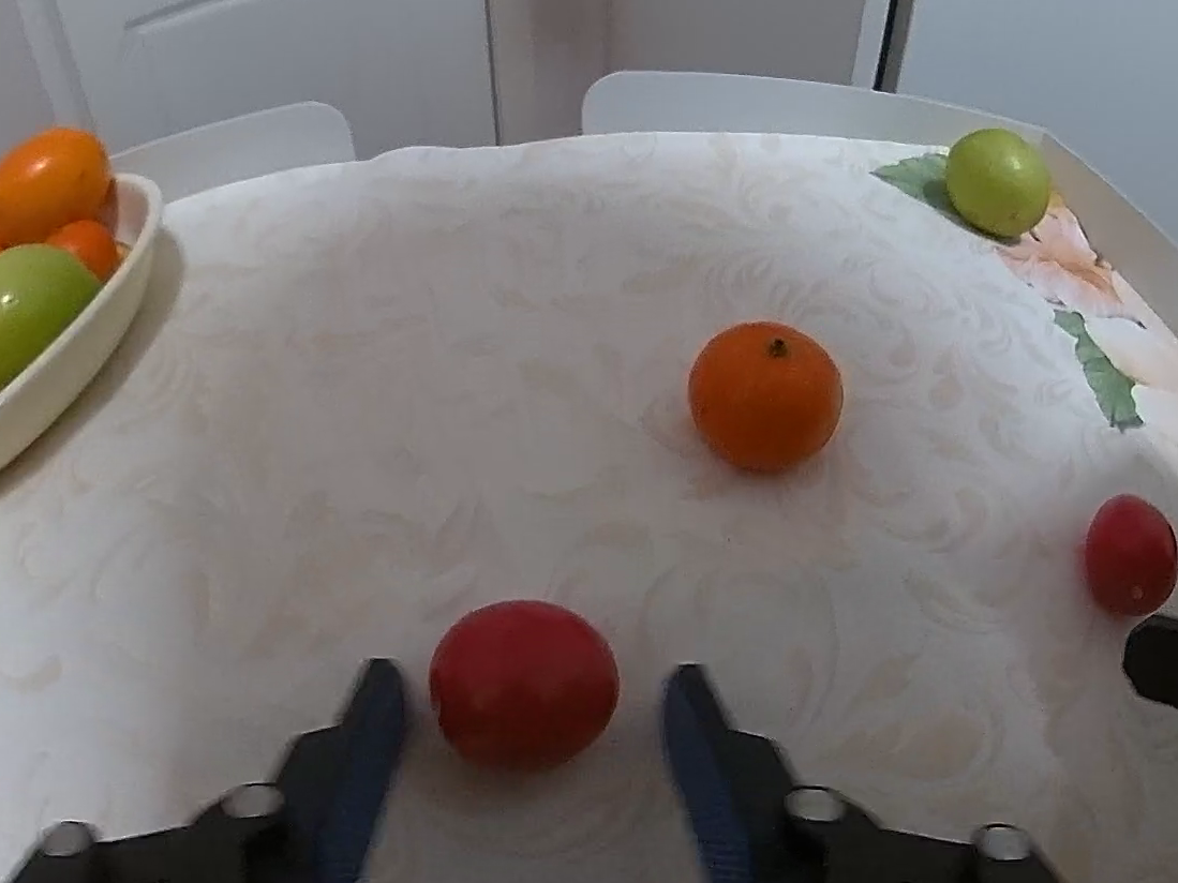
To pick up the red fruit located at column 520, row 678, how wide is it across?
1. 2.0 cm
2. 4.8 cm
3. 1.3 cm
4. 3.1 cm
4
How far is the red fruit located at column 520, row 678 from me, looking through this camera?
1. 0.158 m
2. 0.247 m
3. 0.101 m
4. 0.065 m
3
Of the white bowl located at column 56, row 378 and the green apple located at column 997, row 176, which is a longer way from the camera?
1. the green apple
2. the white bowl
1
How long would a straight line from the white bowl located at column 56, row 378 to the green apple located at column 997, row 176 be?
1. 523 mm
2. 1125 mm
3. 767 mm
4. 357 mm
4
